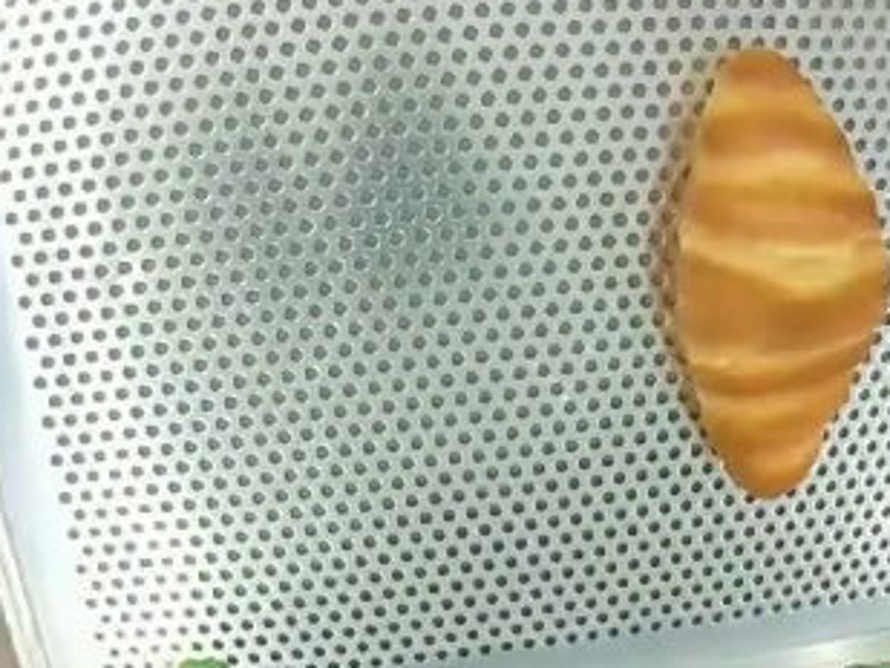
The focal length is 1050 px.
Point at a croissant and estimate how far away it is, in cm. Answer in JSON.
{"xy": [773, 269], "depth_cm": 30.2}
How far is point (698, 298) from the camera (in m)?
0.32
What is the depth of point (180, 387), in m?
0.33
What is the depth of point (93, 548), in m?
0.35
